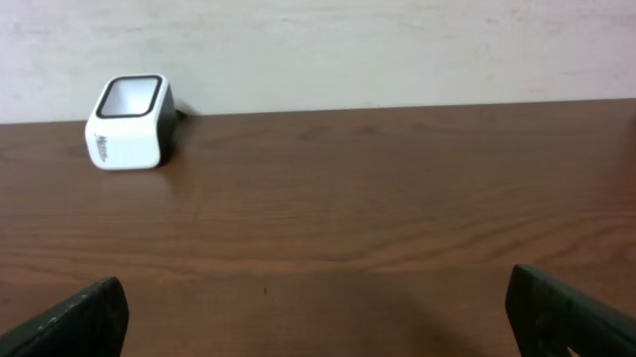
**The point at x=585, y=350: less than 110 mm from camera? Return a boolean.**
true

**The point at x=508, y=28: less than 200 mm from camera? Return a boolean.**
false

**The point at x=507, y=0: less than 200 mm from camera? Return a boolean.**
false

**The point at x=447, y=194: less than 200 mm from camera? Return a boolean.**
false

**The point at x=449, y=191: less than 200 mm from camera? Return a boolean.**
false

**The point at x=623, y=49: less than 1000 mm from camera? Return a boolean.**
true

